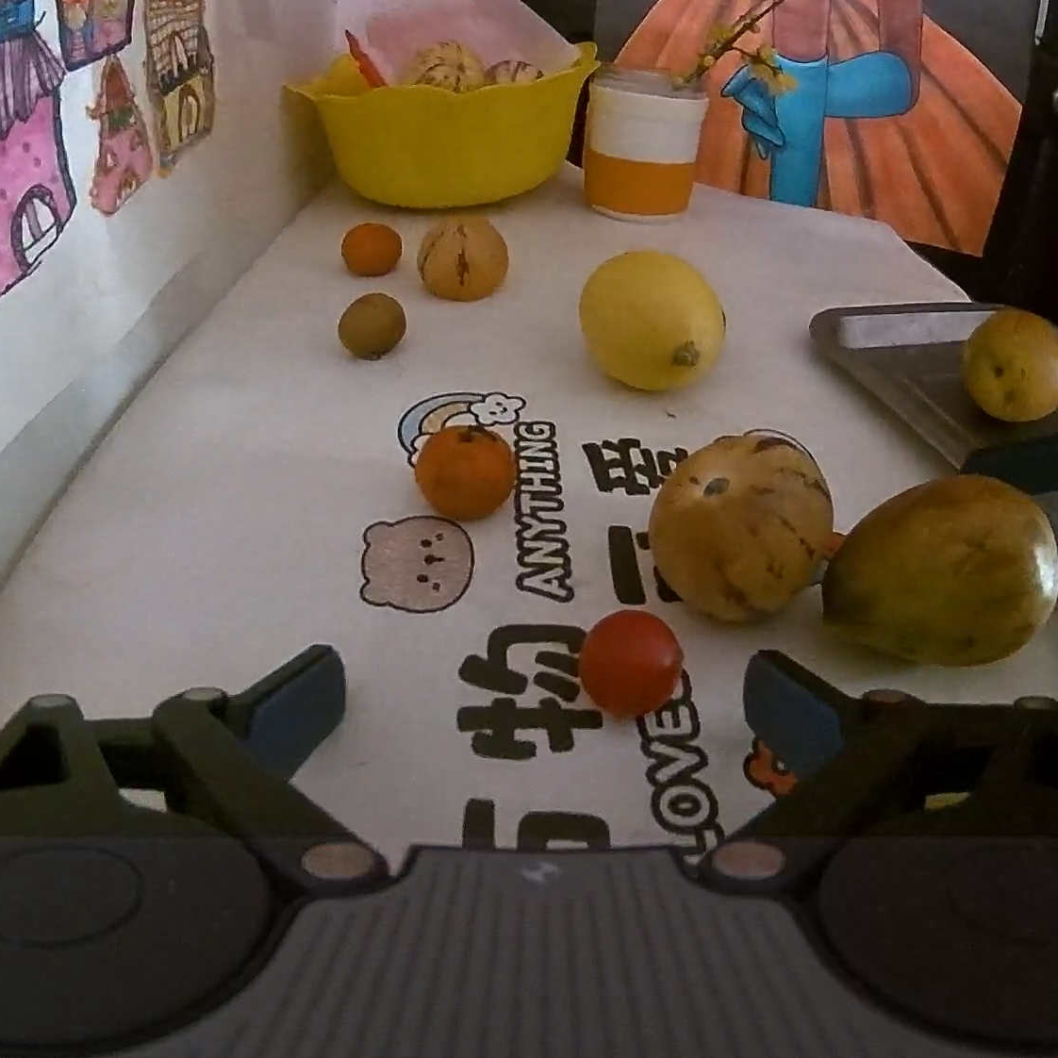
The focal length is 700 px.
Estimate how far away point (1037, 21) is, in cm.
59.3
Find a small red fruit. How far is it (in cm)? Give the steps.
Pixel: (629, 657)
Edge pixels: (601, 620), (659, 707)
Apparent size = √((659 - 601)² + (707 - 620)²) = 105 px
Physical size ≈ 2.4 cm
Distance from the camera = focal length × physical size / apparent size = 700 × 2.4 / 105 = 16.0 cm
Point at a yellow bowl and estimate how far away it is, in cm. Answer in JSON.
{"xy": [408, 146], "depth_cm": 38.3}
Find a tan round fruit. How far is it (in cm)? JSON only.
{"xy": [738, 530], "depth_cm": 15.8}
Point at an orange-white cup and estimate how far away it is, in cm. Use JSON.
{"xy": [644, 125], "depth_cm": 41.2}
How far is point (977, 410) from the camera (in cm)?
28.6
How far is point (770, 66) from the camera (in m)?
0.361
